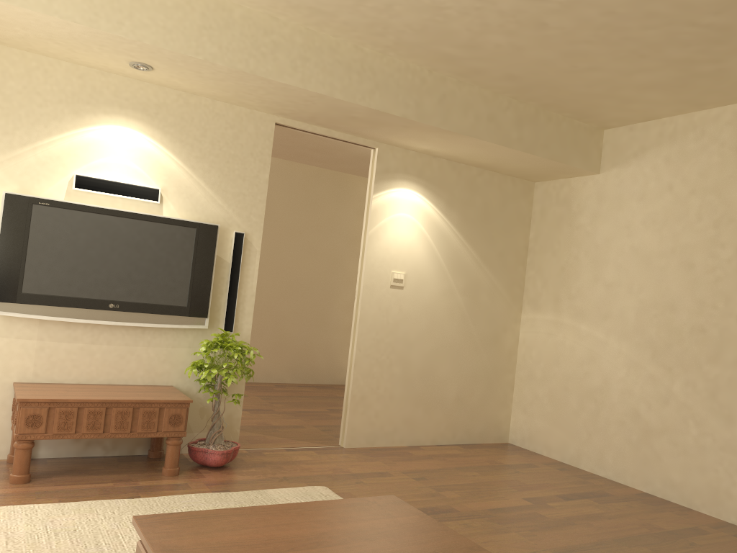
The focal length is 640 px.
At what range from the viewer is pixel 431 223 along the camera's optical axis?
575 cm

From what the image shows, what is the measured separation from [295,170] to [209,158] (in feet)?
12.9

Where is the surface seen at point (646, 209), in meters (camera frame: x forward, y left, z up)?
(5.27, -2.30, 0.56)

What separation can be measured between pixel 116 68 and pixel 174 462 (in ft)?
8.56

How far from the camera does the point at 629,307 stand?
209 inches

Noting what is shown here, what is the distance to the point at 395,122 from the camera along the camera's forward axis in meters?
4.78

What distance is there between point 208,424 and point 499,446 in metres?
2.84

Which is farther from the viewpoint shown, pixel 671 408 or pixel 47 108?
pixel 671 408

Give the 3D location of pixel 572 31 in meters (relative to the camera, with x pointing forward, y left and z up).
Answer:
(3.83, -1.22, 1.47)

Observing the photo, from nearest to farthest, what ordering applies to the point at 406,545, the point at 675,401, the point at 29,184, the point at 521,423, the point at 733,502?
the point at 406,545 → the point at 29,184 → the point at 733,502 → the point at 675,401 → the point at 521,423

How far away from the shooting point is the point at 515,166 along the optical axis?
19.0 ft

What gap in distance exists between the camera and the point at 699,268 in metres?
4.82

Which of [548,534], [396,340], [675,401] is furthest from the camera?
[396,340]

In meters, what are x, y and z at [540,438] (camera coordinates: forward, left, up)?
(5.97, -1.61, -1.51)

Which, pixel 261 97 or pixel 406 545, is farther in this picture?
pixel 261 97

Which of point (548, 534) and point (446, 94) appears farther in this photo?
point (446, 94)

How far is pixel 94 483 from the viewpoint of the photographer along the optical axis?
12.5 feet

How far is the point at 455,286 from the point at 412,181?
1053mm

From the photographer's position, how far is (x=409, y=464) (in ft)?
16.6

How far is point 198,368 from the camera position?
4524mm

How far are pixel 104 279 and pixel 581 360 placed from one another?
3.98m

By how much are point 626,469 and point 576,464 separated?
511 millimetres

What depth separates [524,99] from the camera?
5148mm
